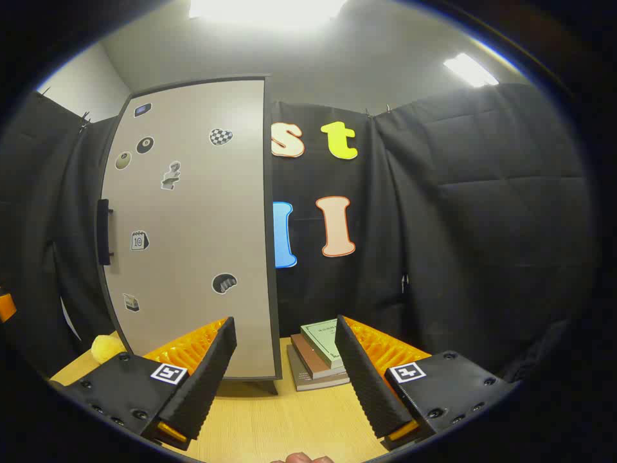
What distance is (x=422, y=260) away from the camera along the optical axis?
0.73 m

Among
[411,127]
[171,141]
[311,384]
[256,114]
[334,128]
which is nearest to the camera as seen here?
[171,141]

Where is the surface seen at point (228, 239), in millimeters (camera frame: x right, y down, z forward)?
(-142, 16, 344)

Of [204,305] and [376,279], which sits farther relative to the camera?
[376,279]

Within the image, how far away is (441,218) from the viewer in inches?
26.56

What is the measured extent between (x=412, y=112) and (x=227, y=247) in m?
1.06

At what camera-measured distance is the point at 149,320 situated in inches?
11.57

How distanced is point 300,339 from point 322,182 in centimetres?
77.0

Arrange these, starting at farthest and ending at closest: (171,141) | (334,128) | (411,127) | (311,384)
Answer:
1. (334,128)
2. (411,127)
3. (311,384)
4. (171,141)

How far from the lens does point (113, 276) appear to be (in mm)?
269

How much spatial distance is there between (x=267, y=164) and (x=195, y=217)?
175 millimetres

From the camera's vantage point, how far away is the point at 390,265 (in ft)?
2.79

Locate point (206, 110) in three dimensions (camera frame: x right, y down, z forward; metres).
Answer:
(-0.204, -0.296, 0.322)

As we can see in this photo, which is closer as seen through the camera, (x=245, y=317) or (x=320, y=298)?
(x=245, y=317)

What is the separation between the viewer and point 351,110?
39.52 inches

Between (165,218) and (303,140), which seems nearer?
(165,218)

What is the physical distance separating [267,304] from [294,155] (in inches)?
30.81

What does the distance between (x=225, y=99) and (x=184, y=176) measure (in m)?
0.22

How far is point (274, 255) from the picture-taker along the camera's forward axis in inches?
14.47

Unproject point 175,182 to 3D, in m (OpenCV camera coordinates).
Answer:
(-0.244, -0.107, 0.313)

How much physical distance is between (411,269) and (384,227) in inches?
9.84

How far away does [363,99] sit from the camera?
3.319ft

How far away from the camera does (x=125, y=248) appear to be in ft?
0.92
